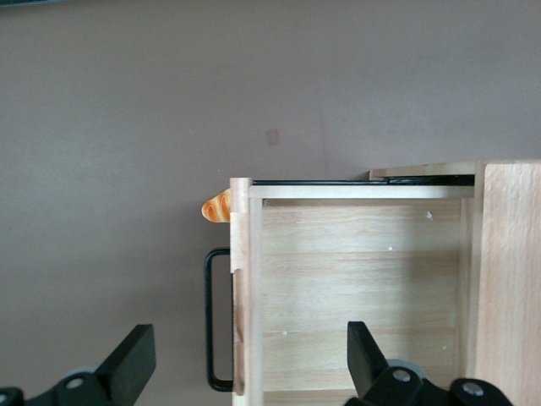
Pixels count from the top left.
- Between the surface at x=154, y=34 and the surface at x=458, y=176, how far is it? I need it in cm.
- 54.9 centimeters
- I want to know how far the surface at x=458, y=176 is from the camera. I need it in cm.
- 35.4 centimeters
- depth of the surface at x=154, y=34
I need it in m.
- 0.584 meters
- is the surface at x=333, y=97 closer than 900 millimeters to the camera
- yes
